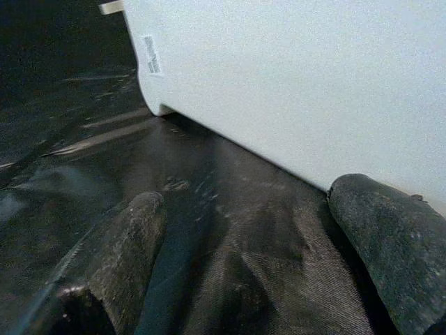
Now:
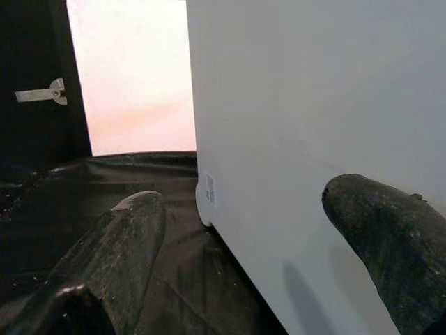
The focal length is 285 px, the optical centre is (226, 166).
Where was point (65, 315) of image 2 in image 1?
on the gripper
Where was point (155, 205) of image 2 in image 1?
on the gripper
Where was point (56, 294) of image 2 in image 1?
on the gripper
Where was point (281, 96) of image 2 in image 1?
out of view
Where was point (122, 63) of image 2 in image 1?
out of view
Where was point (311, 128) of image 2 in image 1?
out of view
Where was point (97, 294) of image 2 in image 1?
on the gripper
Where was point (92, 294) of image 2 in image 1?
on the gripper
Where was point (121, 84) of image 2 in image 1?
out of view
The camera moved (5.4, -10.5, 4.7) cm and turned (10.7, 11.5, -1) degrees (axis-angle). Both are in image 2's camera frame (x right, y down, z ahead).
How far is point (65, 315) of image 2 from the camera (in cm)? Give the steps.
Same point in image 1: it moves with the camera, so can't triangulate
Estimated depth ~ 5.5 cm
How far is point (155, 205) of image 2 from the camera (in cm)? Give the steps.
Same point in image 1: it moves with the camera, so can't triangulate
Estimated depth ~ 9.2 cm
